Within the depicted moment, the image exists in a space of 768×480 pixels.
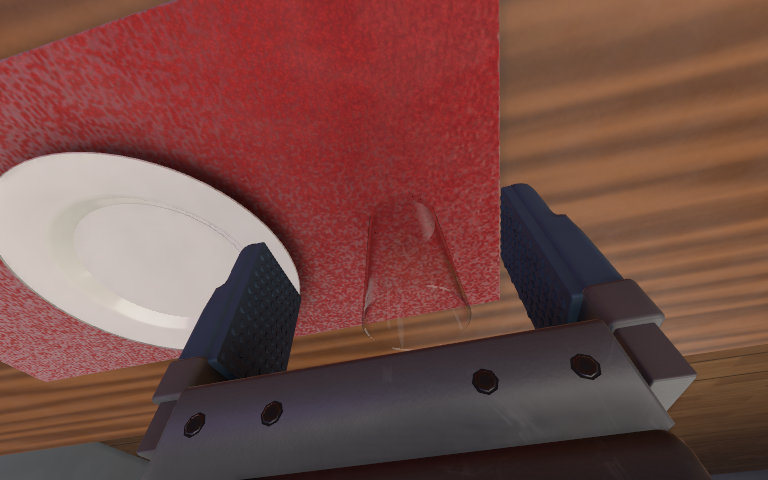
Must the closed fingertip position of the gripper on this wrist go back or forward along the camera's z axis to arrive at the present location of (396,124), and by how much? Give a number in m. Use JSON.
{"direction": "forward", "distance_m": 0.096}

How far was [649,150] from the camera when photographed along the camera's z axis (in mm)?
258

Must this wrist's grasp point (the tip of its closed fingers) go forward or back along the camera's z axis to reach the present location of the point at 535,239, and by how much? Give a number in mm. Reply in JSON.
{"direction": "back", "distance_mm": 41}

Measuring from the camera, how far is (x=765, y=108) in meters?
0.238

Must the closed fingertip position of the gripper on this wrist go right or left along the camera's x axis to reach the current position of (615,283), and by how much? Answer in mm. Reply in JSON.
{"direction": "right", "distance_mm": 52}

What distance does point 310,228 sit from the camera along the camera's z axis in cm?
28.7

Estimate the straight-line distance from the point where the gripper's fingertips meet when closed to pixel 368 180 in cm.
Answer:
13.7

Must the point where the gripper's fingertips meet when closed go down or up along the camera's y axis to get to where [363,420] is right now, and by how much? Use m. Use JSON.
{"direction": "down", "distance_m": 0.030}

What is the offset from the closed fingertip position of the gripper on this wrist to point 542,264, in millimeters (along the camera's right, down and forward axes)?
(43, 3, -45)

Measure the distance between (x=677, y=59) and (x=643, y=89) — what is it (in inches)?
0.93

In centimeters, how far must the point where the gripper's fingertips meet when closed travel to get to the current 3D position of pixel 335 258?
18.9

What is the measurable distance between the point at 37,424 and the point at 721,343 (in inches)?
46.18

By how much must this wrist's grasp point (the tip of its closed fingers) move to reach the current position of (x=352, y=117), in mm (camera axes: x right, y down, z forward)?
(-25, -93, 92)

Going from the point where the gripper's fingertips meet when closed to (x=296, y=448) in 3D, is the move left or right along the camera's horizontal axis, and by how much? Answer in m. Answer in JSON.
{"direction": "left", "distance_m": 0.018}

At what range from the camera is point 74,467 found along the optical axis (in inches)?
97.05

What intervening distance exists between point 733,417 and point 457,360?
460.4 centimetres

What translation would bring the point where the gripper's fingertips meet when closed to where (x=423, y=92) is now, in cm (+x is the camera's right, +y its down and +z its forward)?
(2.6, -10.7, 8.3)

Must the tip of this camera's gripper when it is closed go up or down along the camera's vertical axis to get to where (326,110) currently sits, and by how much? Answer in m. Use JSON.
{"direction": "up", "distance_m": 0.097}

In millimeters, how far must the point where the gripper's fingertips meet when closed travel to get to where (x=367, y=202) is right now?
145

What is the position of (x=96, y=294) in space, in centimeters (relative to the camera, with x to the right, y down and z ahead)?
(-29.7, 5.6, 31.7)
